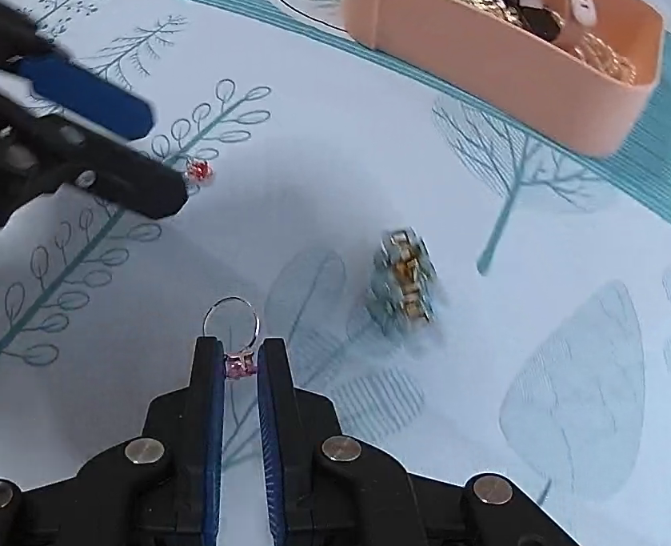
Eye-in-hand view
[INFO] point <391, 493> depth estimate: 71 millimeters
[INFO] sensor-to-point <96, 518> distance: 58 millimeters
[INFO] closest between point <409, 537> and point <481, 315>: point <409, 537>
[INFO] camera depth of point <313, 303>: 169 millimeters
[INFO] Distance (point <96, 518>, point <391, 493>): 44 millimeters
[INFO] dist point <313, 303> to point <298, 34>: 162 millimeters
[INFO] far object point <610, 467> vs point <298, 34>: point <298, 34>
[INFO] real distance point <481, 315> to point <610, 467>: 76 millimeters
